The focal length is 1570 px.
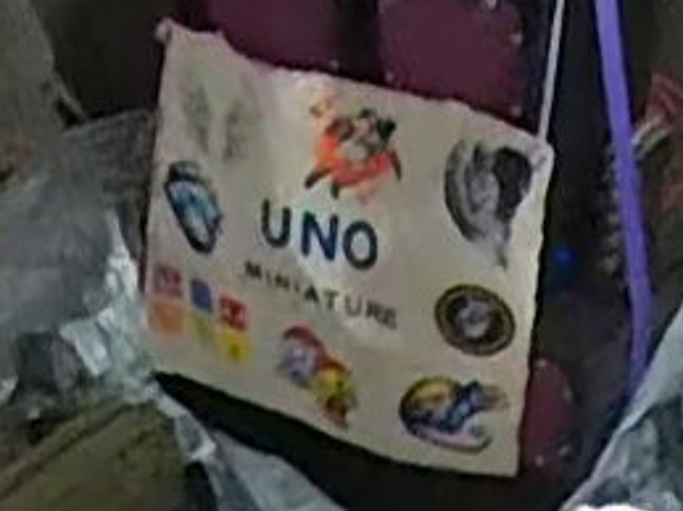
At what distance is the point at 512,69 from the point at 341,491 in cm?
32.5

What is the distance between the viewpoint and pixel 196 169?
3.362 feet

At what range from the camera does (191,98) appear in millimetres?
1031

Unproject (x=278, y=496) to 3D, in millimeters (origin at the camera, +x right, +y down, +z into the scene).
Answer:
(-42, 163, 1070)

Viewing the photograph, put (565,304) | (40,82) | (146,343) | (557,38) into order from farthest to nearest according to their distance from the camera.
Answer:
(40,82) → (146,343) → (565,304) → (557,38)

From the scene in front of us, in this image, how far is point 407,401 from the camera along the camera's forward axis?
1022 mm

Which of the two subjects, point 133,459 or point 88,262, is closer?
point 133,459

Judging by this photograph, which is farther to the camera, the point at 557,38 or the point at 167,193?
the point at 167,193

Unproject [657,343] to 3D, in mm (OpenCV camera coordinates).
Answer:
(213, 60, 1045)

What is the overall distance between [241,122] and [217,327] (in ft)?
0.478

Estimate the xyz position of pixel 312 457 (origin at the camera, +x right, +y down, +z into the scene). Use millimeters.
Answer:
(-19, 138, 1084)

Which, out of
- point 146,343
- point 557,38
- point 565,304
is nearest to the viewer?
point 557,38

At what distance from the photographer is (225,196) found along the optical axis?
103.1 centimetres

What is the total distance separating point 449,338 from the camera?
995mm

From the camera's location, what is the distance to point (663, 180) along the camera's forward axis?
3.458 ft

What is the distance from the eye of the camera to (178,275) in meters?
1.101

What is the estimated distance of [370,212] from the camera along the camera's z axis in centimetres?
98.7

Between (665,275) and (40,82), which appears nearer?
(665,275)

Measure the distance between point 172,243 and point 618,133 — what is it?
0.319m

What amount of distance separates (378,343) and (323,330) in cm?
5.7

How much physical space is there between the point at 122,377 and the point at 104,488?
0.192 meters

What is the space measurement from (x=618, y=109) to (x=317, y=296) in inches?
9.14

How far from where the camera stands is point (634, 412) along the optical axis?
1.009 m
